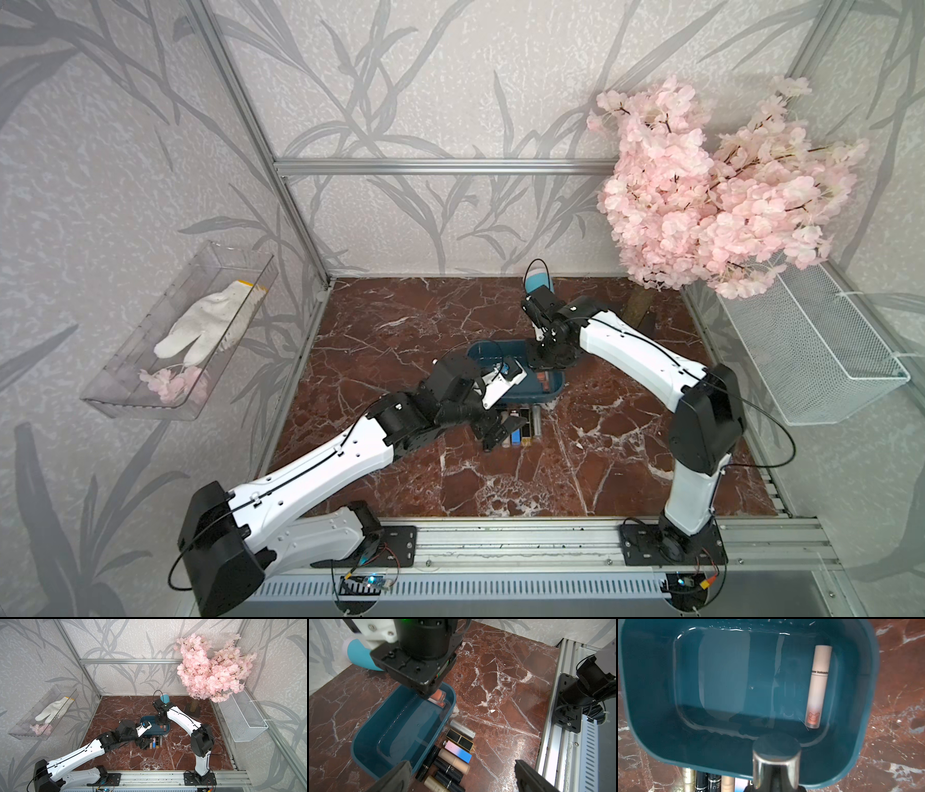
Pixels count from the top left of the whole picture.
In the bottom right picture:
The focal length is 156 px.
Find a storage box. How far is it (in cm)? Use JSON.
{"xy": [647, 697], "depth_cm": 18.8}
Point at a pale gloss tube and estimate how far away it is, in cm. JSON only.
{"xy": [819, 683], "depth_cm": 18.1}
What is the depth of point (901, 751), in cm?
20.6
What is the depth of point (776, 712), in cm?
21.3
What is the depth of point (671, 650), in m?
0.210
